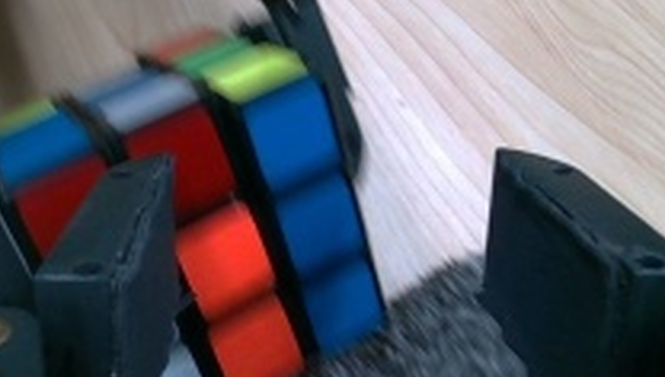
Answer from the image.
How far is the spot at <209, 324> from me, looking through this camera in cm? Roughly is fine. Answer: 12
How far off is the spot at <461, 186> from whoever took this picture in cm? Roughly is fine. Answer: 21
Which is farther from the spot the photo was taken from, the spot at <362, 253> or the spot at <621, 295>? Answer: spot at <362, 253>
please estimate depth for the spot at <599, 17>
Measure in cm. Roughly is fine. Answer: 26
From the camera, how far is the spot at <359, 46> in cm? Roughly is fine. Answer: 23
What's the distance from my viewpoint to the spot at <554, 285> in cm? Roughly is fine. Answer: 9
